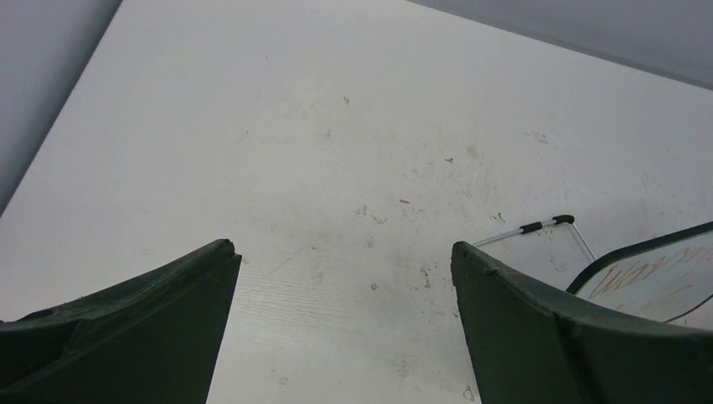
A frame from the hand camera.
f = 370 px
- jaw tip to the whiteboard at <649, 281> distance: 0.26 m.
